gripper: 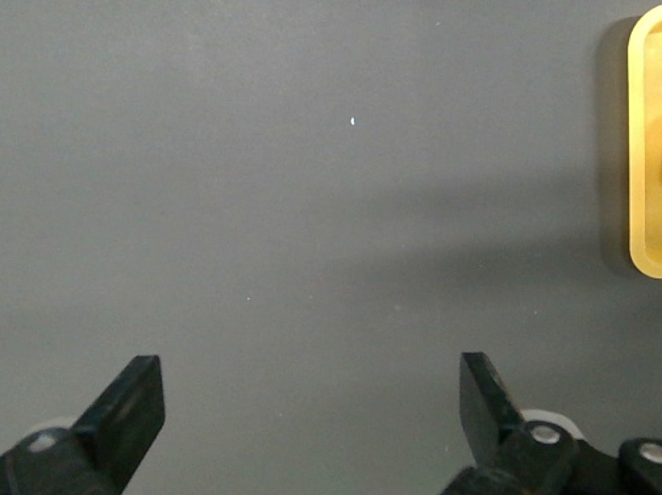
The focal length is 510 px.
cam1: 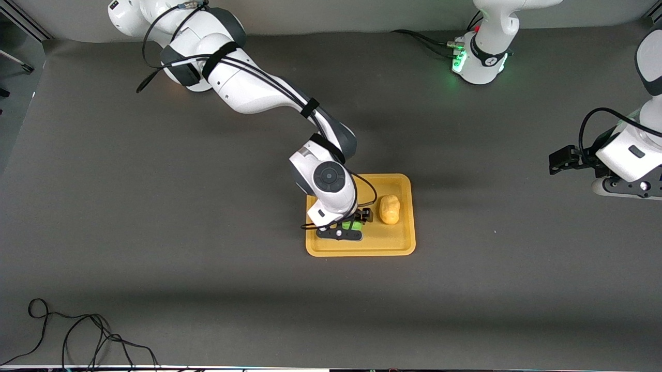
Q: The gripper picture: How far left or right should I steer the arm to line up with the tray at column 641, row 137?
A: 29.1 centimetres right.
